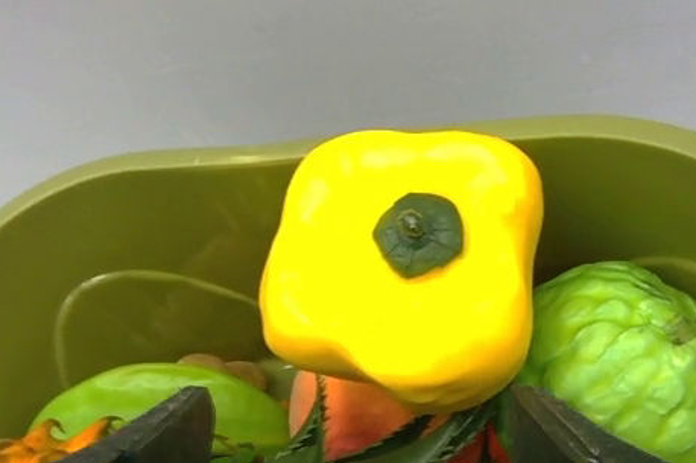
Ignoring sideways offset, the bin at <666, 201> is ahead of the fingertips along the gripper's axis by 6.1 centimeters.
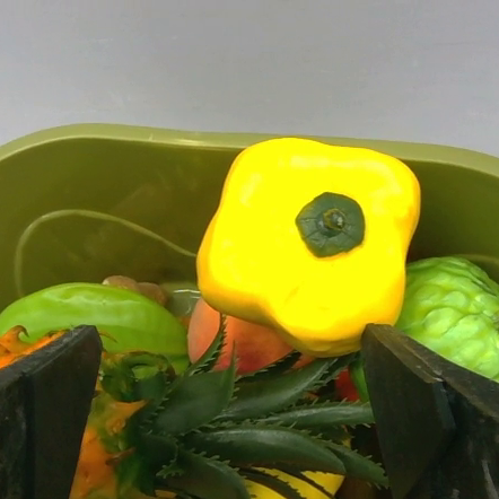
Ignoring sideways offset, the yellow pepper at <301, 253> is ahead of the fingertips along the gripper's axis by 2.1 centimeters.
